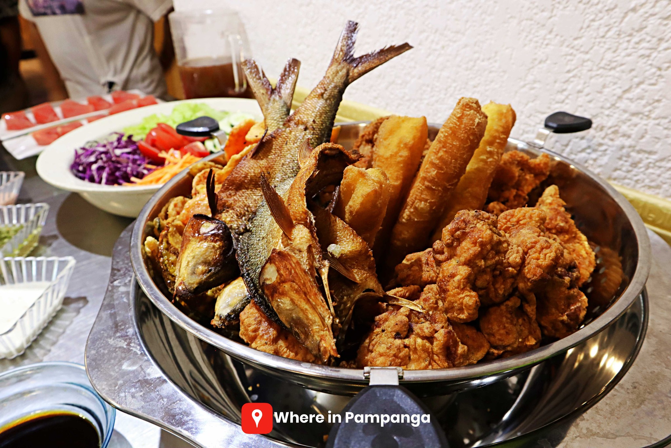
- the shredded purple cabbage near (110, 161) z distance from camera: 64 cm
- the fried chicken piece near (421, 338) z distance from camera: 29 cm
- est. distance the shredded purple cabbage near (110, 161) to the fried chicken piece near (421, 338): 51 cm
